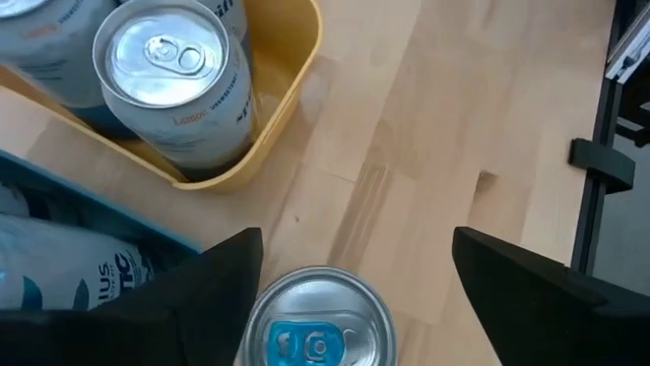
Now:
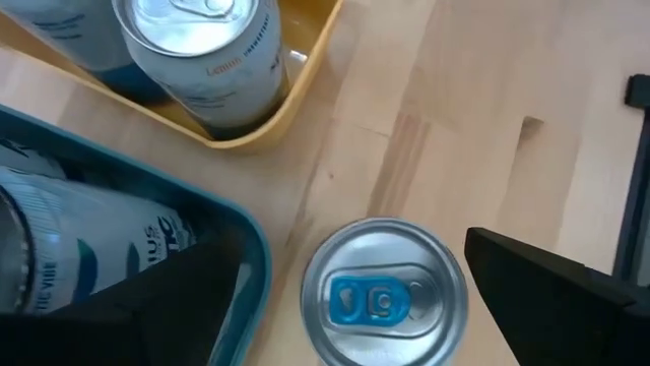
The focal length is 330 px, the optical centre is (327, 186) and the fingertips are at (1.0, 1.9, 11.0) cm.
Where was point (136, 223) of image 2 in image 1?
[92, 260]
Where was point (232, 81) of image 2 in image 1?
[199, 130]
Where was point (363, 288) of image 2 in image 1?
[301, 334]
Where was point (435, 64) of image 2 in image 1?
[399, 116]
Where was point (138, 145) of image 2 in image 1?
[109, 182]
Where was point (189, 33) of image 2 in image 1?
[161, 87]
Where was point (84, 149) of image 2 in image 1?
[51, 184]
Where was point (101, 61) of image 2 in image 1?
[78, 100]
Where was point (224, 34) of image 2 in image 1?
[194, 89]
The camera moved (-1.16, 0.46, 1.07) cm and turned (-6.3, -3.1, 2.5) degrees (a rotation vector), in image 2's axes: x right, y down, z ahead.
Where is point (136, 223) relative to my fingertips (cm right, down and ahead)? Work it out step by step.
Same point in image 1: (92, 260)
Lens distortion: small, but the point shifts too little to triangulate reliably
Estimated depth: about 12.7 cm
Right of the camera = (x - centre x) * depth / focal length = (136 - 327) * 12.7 / 330 = -7.4 cm
Down from the camera = (y - centre y) * depth / focal length = (223 - 186) * 12.7 / 330 = 1.4 cm
Offset = (right, down, depth) - fingertips = (-7.4, 1.4, 12.7) - (1.0, 1.9, 11.0) = (-8.4, -0.5, 1.7) cm
Between the fingers? no
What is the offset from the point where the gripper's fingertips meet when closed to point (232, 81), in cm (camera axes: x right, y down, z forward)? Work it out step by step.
Same point in image 1: (199, 130)
Lens distortion: small
Corrected for the turn = (199, 130) rotated by (6.3, 3.1, -2.5) degrees = (213, 99)
Shift in x = 213 - 232 = -19 px
Pixels from centre = 213 - 327 = -114 px
Depth = (focal length * move right - pixels from centre * move ahead) / shift = (330 * (-1.16) - (-114) * 1.07) / (-19) = (-382.8 - (-121.98)) / (-19) = -260.82 / (-19) = 13.7 cm
Right of the camera = (x - centre x) * depth / focal length = (232 - 327) * 13.7 / 330 = -3.9 cm
Down from the camera = (y - centre y) * depth / focal length = (81 - 186) * 13.7 / 330 = -4.4 cm
Offset = (right, down, depth) - fingertips = (-3.9, -4.4, 13.7) - (1.0, 1.9, 11.0) = (-4.9, -6.3, 2.7) cm
Between the fingers? no
